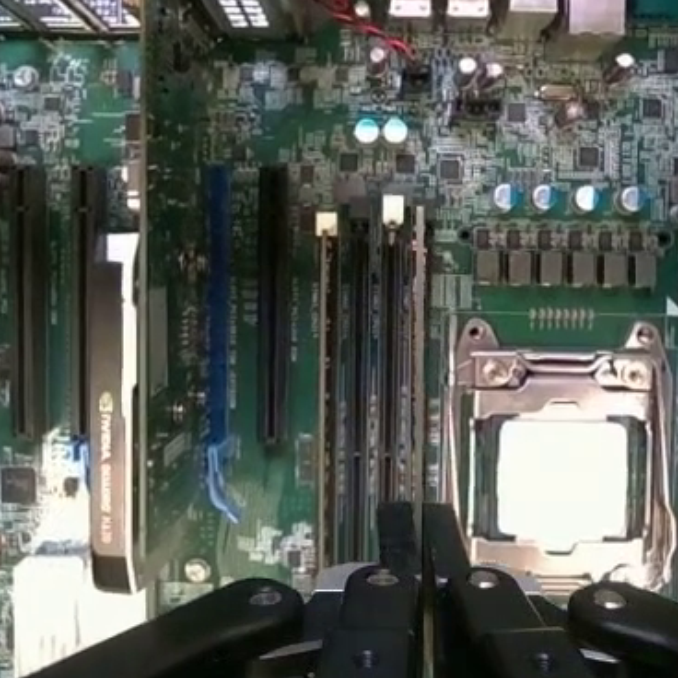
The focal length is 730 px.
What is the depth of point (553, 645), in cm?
8.7
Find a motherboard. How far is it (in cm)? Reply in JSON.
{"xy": [201, 308], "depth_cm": 22.1}
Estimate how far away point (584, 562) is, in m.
0.240
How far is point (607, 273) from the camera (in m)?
0.236
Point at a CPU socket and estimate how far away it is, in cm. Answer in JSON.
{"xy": [557, 437], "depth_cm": 23.8}
